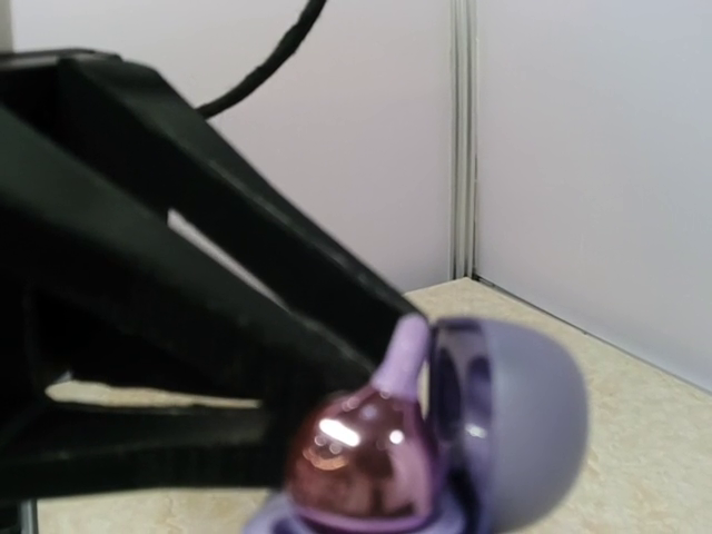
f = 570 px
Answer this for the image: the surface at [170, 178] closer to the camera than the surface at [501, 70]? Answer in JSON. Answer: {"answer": true}
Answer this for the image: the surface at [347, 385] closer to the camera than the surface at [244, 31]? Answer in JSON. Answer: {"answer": true}
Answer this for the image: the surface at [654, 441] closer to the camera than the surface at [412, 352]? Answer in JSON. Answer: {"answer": false}
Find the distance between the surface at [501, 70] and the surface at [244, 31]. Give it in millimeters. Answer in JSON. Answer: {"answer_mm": 403}
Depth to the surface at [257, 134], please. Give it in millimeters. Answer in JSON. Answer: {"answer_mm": 780}
